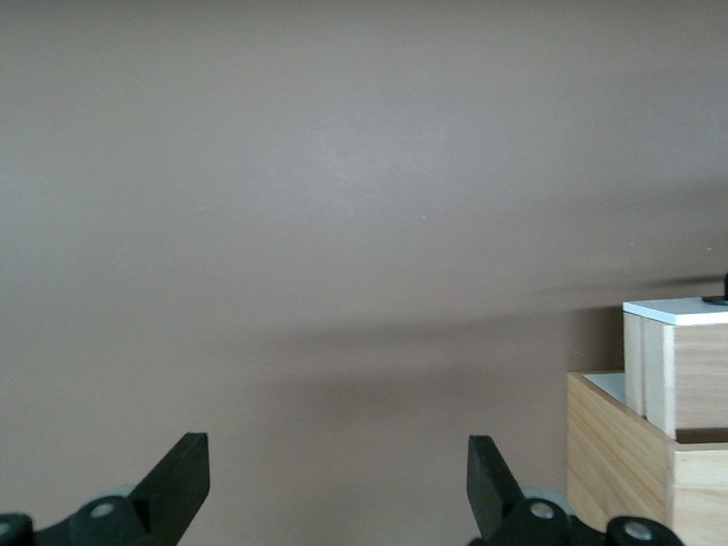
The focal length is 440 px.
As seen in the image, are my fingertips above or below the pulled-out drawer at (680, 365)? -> The fingertips appear below the pulled-out drawer at (680, 365) in the image.
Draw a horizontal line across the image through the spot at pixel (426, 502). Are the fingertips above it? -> Yes.
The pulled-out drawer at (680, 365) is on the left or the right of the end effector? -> From what I can see, right.
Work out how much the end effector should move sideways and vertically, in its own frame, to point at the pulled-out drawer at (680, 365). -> Move 276 mm to the right and 30 mm down.
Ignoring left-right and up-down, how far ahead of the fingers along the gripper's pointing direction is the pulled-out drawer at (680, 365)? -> Roughly 205 mm.
